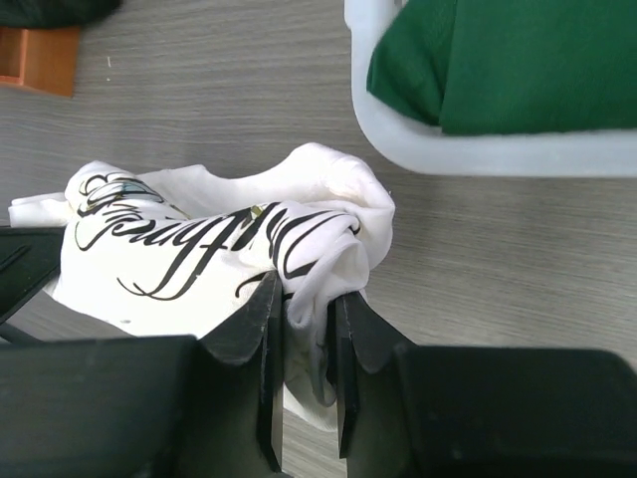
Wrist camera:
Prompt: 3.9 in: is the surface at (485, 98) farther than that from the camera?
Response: Yes

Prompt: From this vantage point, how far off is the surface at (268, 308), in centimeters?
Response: I'd estimate 10.5 cm.

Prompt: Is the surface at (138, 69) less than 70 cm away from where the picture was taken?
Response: Yes

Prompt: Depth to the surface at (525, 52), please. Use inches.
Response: Roughly 5.4 in.

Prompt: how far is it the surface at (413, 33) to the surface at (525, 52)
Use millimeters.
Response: Looks like 42 mm.

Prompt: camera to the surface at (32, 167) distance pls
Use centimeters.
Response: It's 47.0 cm away.

